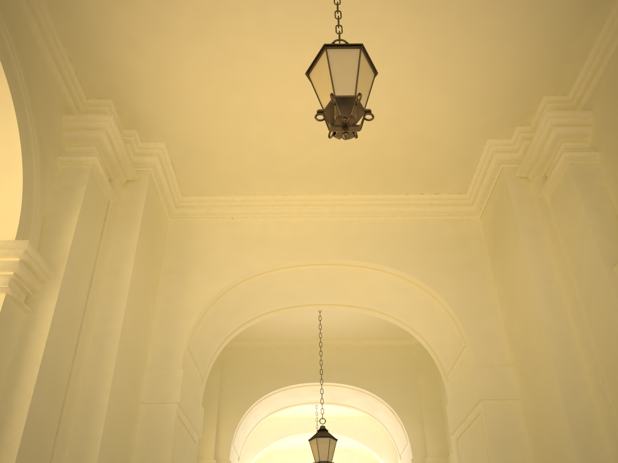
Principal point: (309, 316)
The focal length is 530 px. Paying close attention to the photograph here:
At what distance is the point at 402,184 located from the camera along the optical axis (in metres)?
7.36

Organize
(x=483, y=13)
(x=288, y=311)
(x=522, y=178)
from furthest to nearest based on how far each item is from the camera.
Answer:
(x=288, y=311) → (x=522, y=178) → (x=483, y=13)

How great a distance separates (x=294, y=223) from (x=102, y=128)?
2807 millimetres

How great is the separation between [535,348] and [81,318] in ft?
15.9

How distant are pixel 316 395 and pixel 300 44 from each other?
7.85m

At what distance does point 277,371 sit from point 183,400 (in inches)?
195

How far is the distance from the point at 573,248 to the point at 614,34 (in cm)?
216

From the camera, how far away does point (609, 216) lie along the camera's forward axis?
17.5 ft

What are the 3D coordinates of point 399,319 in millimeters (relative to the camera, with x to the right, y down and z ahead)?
(1392, 54, 8155)

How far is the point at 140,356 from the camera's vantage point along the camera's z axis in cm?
622

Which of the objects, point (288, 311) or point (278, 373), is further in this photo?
point (278, 373)

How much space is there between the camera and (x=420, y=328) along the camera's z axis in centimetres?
790

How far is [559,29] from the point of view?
5413mm

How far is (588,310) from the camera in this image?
5.34 m

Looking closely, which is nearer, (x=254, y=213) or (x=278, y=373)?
(x=254, y=213)

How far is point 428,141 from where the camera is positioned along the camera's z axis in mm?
6688

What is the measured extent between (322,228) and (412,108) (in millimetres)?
2026

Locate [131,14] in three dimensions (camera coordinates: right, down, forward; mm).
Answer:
(-1756, -2983, 5223)

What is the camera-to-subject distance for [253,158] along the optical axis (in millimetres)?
6905

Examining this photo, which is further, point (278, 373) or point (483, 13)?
point (278, 373)

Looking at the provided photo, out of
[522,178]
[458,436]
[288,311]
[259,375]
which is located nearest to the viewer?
[522,178]

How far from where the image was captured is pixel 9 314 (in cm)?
454

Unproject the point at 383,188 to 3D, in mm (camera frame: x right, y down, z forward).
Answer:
(1049, -1786, 7440)
